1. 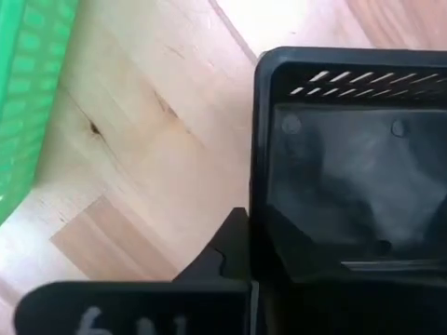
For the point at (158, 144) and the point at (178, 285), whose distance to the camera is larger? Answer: the point at (158, 144)
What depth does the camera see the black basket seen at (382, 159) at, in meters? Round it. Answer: about 0.15 m
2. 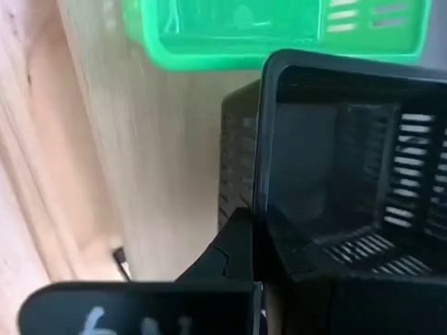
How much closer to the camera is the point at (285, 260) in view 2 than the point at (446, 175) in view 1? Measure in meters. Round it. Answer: 0.09 m
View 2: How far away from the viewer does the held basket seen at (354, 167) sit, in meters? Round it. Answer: about 0.19 m
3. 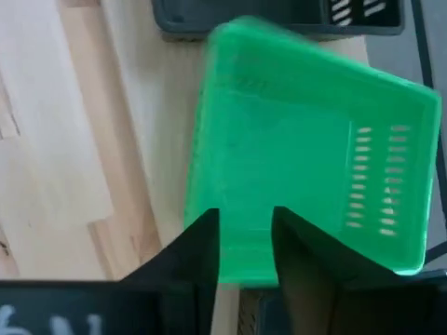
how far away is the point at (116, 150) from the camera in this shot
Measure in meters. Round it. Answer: about 0.23 m
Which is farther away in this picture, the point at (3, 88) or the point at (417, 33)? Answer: the point at (417, 33)
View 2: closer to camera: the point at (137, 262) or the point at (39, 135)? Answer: the point at (39, 135)
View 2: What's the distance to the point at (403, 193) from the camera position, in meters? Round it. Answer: about 0.19 m
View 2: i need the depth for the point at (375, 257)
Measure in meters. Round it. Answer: about 0.17 m
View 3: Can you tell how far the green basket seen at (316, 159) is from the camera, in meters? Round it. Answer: about 0.24 m
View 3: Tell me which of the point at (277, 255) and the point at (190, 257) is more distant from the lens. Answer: the point at (277, 255)
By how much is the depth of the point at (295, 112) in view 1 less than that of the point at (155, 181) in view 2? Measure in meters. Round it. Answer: 0.03 m
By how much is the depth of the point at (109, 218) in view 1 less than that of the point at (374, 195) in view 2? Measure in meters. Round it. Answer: 0.04 m
